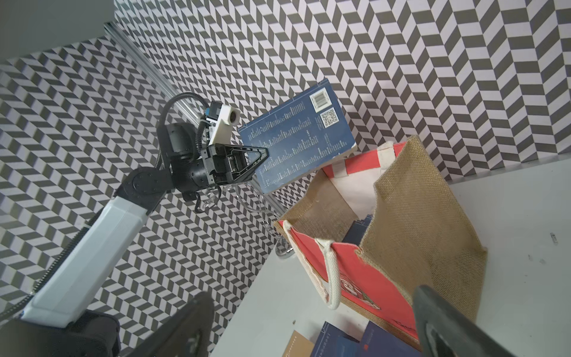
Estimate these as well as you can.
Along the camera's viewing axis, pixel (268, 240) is 91.6 centimetres out.
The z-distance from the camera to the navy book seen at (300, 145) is 35.7 centimetres.
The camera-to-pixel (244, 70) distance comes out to 56.7 centimetres.
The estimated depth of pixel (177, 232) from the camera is 68.9 centimetres.
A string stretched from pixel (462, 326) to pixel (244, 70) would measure 64.2 centimetres.
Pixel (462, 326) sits 6.0 centimetres from the camera.
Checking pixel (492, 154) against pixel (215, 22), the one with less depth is pixel (492, 154).
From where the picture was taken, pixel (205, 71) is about 64.1 centimetres away.
